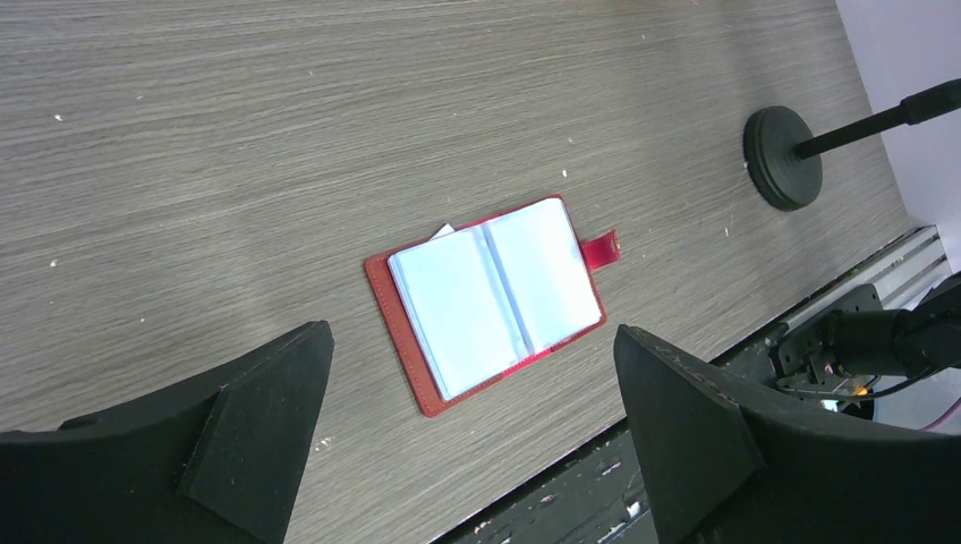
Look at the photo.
The card holder at (x=495, y=297) is positioned to the gripper's right.
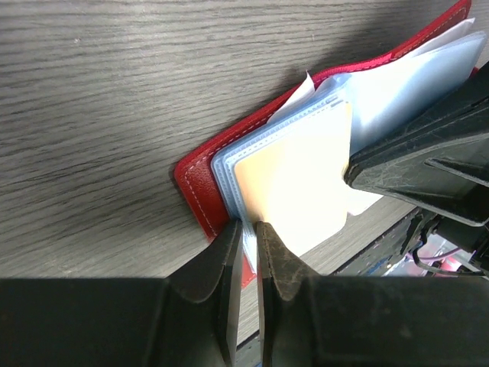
The card at (x=296, y=180) is positioned to the gripper's right.
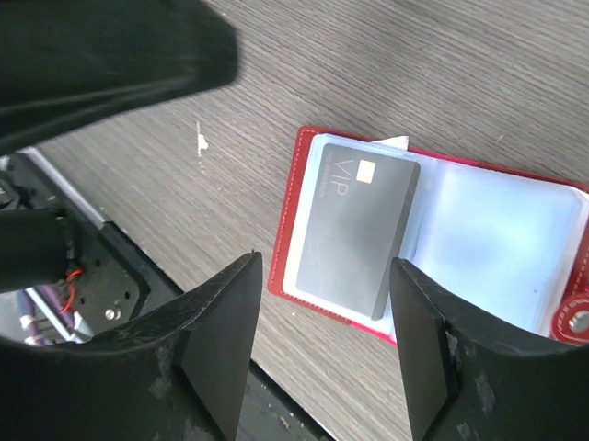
The holder at (x=526, y=230) is positioned to the gripper's right.
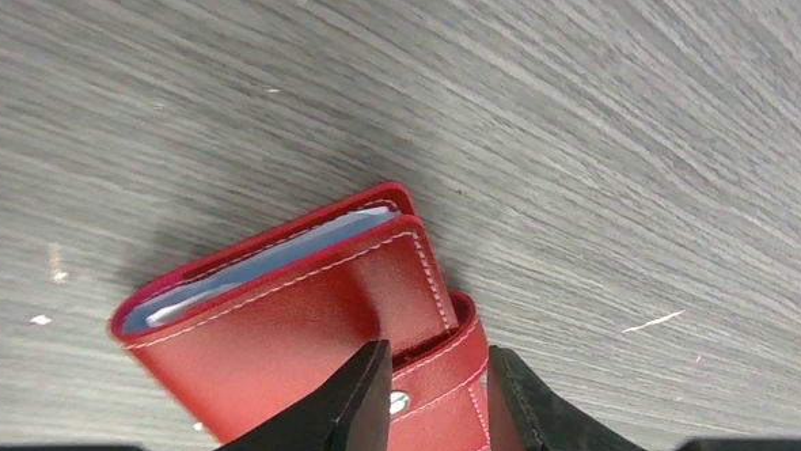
The card holder at (x=278, y=336) is positioned to the gripper's left.
